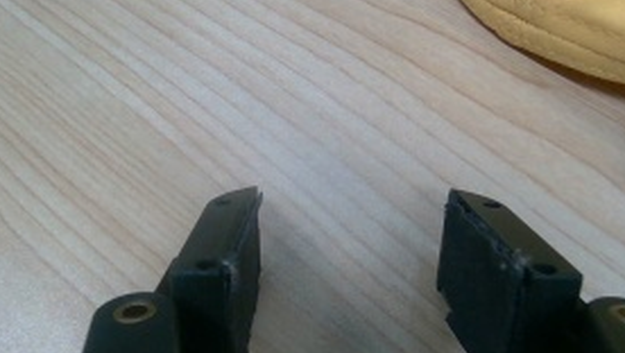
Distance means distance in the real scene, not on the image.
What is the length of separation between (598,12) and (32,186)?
14.5 cm

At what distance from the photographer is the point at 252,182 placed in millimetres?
122

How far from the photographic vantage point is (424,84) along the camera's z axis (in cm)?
13.8

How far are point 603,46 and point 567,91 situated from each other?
0.62 inches

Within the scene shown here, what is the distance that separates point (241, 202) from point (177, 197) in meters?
0.036

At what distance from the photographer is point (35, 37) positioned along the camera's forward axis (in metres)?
0.145

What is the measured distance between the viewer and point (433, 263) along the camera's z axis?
0.113 metres

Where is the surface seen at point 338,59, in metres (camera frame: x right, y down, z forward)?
(0.007, -0.033, 0.142)

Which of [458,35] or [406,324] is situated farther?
[458,35]

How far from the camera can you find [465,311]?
0.274ft

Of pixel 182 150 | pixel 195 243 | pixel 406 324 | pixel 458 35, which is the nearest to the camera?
pixel 195 243

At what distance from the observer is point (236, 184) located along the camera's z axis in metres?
0.122

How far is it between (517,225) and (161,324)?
57 millimetres

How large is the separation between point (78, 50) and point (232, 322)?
0.355ft

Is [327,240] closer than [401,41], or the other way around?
[327,240]

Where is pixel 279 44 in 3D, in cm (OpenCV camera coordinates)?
(-1.0, -3.8, 14.5)

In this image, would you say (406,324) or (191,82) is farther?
(191,82)

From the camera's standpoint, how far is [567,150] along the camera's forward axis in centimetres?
12.9

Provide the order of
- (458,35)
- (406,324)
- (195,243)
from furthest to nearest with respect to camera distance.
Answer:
(458,35) → (406,324) → (195,243)

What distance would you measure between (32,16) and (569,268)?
0.513 feet

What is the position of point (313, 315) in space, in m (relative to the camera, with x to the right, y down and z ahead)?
(0.000, 0.031, 0.106)

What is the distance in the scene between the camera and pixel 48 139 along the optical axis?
128mm

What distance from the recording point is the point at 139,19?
0.489 ft
